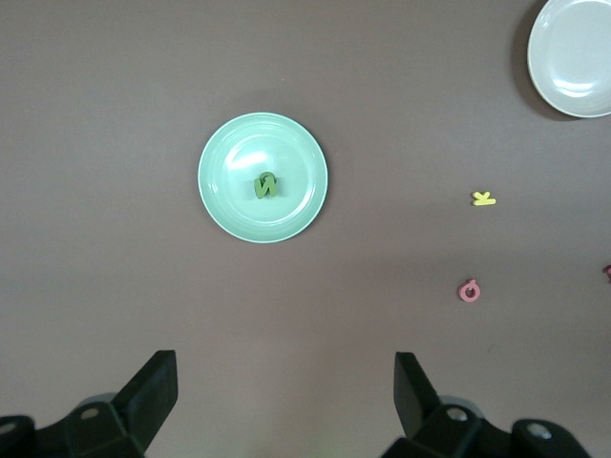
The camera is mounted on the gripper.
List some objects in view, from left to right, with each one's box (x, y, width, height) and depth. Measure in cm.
- mint green plate: [199, 113, 128, 130], 58.3 cm
- white plate: [528, 0, 83, 117], 55.6 cm

